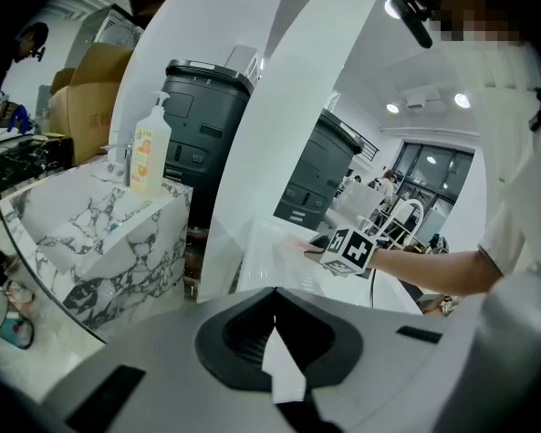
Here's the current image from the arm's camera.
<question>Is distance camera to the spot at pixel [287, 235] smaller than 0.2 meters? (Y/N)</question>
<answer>N</answer>
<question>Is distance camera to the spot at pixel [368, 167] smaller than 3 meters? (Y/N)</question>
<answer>N</answer>
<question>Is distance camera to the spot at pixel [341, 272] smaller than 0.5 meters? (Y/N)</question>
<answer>Y</answer>
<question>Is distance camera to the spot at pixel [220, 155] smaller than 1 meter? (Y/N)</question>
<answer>Y</answer>
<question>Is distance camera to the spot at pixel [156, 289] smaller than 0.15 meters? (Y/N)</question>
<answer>N</answer>
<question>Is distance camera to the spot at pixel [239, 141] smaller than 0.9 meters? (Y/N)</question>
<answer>Y</answer>
